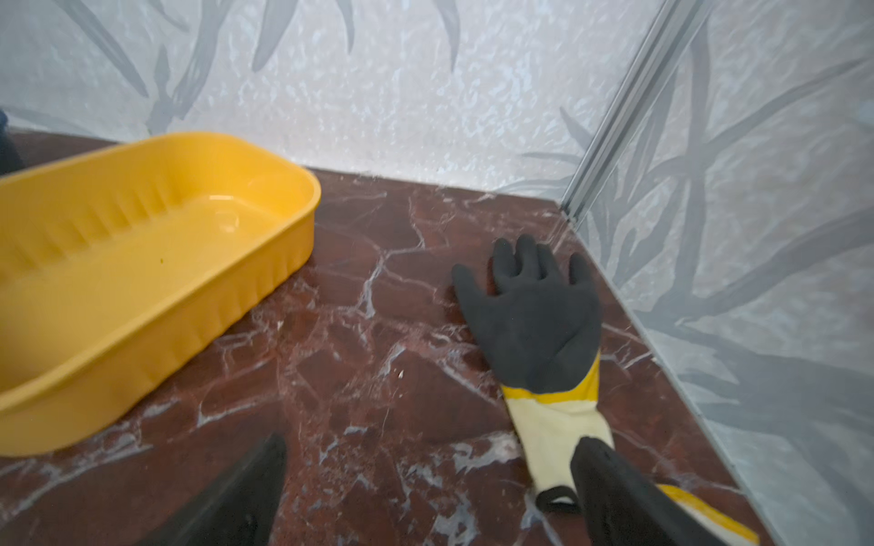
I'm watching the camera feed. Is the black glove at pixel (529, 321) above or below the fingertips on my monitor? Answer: The black glove at pixel (529, 321) appears above the fingertips in the photo.
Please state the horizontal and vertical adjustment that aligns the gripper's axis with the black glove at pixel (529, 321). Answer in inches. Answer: It's 3.3 in to the right and 2.4 in down in the gripper's frame.
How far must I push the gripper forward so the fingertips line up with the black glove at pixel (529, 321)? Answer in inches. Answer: 6.1 in.
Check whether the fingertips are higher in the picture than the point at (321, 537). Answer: Yes.
